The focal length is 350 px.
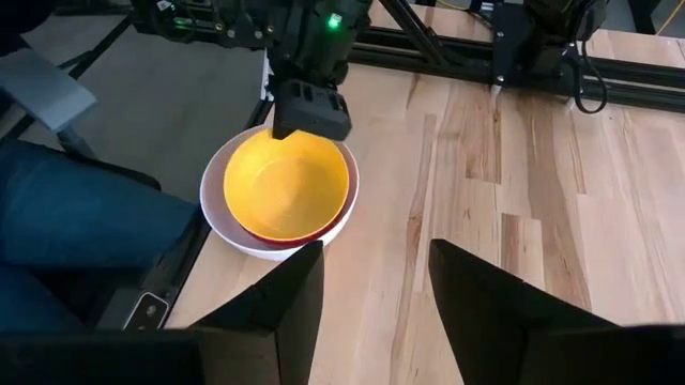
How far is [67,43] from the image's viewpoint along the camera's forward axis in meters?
1.934

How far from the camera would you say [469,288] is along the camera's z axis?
0.078 metres

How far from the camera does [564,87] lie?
491mm

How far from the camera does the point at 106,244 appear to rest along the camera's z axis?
622 mm

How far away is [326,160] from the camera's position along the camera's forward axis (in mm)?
381

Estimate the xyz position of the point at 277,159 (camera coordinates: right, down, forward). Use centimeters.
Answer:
(-8.0, -3.8, 39.1)

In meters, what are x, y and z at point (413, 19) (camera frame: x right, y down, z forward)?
(0.089, -0.239, 0.474)

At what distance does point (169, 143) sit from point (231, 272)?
4.093ft

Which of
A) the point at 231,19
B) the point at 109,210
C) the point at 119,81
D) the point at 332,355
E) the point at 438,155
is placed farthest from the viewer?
the point at 119,81

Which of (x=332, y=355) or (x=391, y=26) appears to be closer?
(x=332, y=355)

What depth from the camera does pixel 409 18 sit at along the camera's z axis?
473 millimetres

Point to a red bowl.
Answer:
(313, 236)

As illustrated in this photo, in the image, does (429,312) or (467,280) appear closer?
(467,280)

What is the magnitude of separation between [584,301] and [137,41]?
217.5cm

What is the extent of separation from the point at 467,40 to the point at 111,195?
68.3 centimetres

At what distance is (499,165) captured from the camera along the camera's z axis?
43.9 cm

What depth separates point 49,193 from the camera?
1.982ft

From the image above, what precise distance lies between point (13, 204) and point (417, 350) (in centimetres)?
69.1
